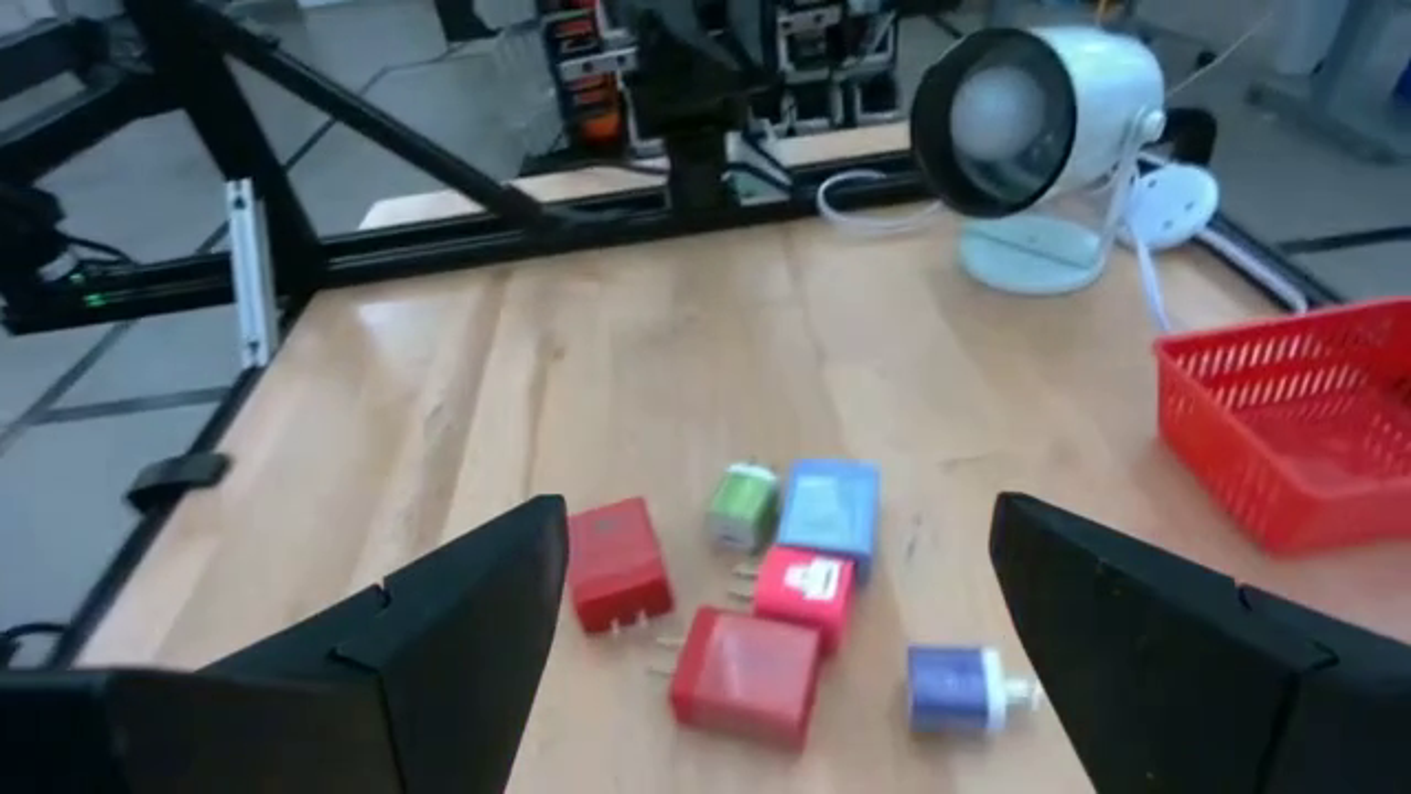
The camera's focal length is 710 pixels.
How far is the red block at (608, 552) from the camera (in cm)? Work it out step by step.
Actual span ≈ 6.0 cm
Edges: (596, 507), (629, 624)
Span in the image = sqrt((629 - 596)^2 + (624 - 507)^2) = 122 px
Distance = focal length * actual span / span in the image = 710 * 6.0 / 122 = 34.9 cm
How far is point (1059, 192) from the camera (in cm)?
42.1
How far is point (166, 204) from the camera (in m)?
2.954
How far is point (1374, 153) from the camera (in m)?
2.212
